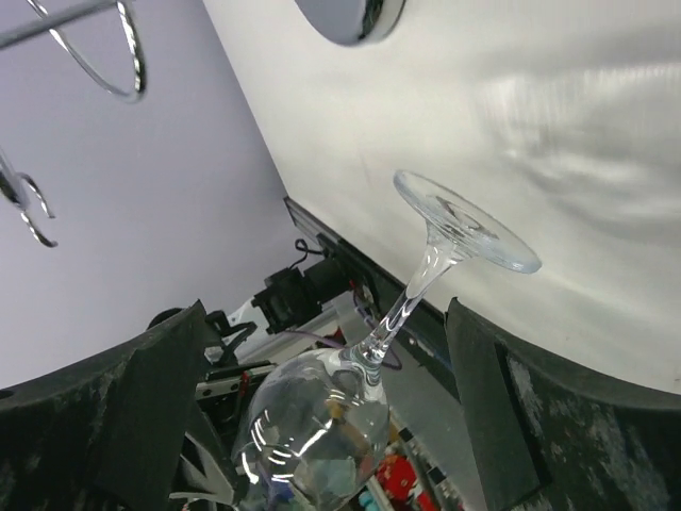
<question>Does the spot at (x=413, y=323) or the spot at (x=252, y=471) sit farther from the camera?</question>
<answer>The spot at (x=413, y=323)</answer>
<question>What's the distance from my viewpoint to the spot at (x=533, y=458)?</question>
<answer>8.2 cm</answer>
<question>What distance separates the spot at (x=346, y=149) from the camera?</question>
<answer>41.5 cm</answer>
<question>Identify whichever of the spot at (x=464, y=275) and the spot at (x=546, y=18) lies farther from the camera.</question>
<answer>The spot at (x=464, y=275)</answer>
